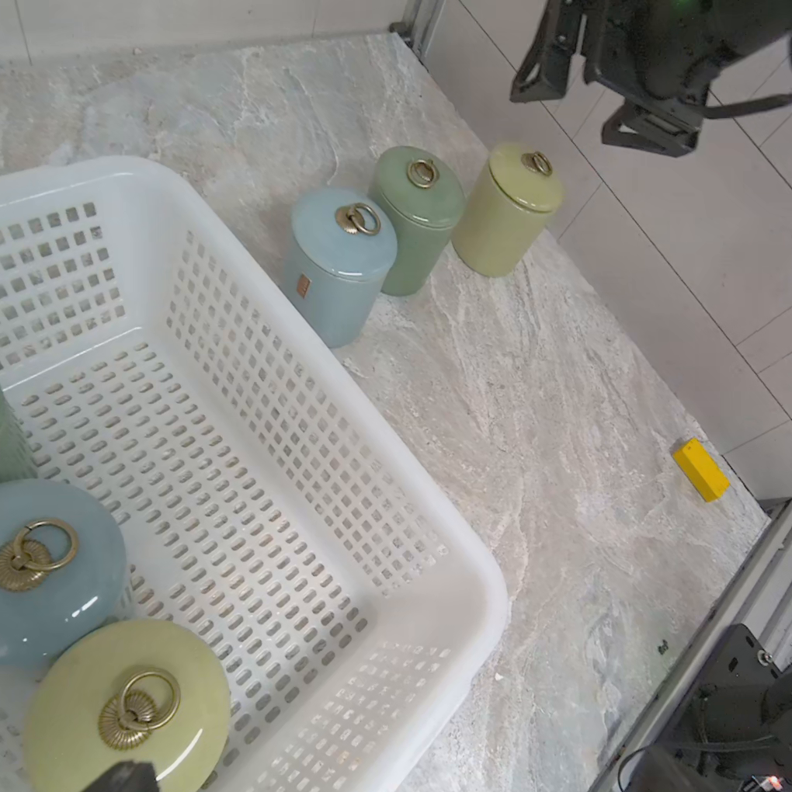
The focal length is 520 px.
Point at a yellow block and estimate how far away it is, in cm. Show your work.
Location: (701, 470)
Edges: (681, 443), (721, 496)
Apparent size = √((721 − 681)² + (496 − 443)²) = 66 px
True size ≈ 6.5 cm
Depth = focal length × true size ÷ apparent size = 520 × 6.5 ÷ 66 = 51.2 cm
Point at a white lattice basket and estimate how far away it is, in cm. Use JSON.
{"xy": [241, 276], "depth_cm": 32.4}
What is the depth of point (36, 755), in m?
0.214
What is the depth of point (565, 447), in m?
0.498
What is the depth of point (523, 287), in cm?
55.2
